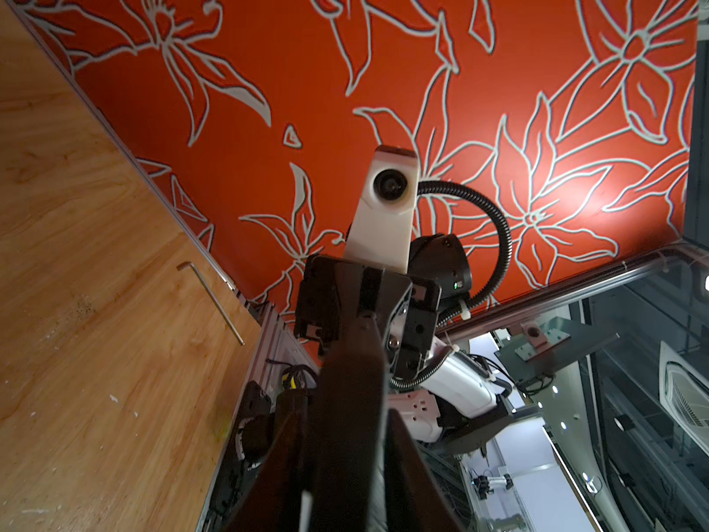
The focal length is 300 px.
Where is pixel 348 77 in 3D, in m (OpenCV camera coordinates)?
(-0.011, -0.312, 0.517)

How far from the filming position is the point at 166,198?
2.001 feet

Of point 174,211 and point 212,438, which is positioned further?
point 174,211

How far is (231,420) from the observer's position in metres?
0.497

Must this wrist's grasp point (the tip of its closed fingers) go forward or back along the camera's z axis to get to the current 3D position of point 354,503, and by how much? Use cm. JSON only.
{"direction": "back", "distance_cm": 3.9}

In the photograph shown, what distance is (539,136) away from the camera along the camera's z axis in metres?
0.582

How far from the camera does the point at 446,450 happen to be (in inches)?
17.45

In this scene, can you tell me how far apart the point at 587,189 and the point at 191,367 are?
2.669 ft

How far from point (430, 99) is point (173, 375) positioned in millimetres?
601

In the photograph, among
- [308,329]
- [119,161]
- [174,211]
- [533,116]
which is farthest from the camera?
[174,211]

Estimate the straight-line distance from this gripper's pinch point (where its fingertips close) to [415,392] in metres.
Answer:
0.362

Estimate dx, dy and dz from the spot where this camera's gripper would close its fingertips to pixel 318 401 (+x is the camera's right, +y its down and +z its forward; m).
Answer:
(-0.001, -0.022, -0.035)

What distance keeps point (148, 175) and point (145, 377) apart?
0.398 meters

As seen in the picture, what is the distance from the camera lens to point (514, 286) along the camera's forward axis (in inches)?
29.93

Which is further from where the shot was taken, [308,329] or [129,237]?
[129,237]

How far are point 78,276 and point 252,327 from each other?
0.340 meters

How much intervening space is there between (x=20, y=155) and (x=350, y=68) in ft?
1.564

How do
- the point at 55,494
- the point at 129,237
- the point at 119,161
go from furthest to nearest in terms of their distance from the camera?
the point at 119,161
the point at 129,237
the point at 55,494

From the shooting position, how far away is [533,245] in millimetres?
703

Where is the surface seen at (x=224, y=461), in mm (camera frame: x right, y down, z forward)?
(-199, 278, 453)

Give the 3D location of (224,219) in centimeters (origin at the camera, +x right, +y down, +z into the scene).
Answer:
(-28.8, -9.7, 64.2)

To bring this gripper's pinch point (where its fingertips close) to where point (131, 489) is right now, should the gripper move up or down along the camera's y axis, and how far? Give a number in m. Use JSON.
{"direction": "down", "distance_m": 0.185}

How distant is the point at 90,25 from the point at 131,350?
1.665 ft

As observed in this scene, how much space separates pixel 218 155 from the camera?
0.574 metres

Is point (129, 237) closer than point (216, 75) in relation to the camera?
Yes

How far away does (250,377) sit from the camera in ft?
1.906

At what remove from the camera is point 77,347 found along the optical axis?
0.325 m
